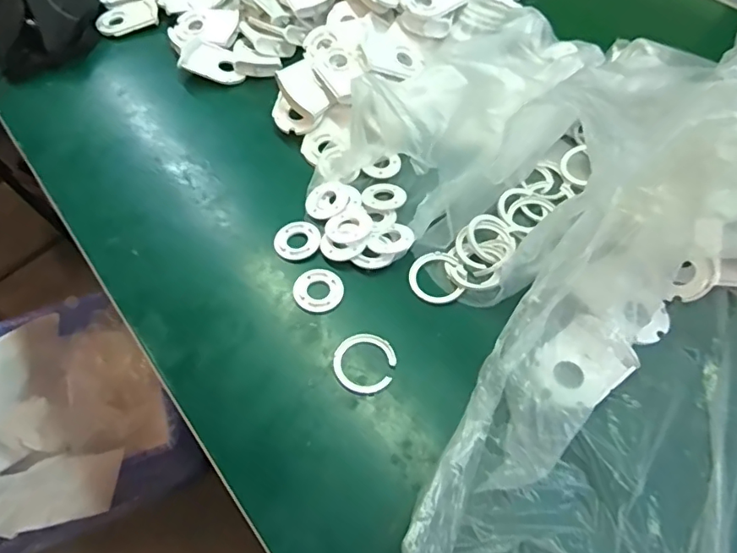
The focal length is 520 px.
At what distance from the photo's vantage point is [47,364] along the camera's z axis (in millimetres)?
1058

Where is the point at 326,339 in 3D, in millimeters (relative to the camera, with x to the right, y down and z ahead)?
(-36, 54, 441)

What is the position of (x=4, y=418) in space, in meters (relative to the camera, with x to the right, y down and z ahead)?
(-0.713, 0.279, 0.972)

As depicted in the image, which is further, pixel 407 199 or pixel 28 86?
pixel 28 86

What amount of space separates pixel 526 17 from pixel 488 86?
157mm

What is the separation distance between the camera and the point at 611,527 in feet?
1.189

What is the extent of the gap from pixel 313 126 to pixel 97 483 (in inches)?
28.95

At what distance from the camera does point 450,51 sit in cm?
56.6

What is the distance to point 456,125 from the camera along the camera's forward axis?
0.495 meters

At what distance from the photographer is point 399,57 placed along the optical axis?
0.600 m

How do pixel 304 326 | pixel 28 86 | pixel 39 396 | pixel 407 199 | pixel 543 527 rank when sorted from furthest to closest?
1. pixel 39 396
2. pixel 28 86
3. pixel 407 199
4. pixel 304 326
5. pixel 543 527

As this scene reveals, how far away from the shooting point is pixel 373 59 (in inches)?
22.36

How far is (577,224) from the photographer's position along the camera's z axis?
42.5cm

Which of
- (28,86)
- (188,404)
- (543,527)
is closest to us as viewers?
(543,527)

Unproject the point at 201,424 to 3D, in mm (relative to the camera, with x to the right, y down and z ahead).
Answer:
(-128, 113, 387)

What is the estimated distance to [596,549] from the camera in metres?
0.354

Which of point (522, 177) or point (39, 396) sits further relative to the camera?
point (39, 396)

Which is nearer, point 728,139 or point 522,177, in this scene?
point 728,139

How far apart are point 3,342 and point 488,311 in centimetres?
105.7

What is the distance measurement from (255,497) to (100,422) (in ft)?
2.769

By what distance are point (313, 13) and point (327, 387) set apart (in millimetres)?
499

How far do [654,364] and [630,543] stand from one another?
5.89 inches

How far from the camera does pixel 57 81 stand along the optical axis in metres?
0.637
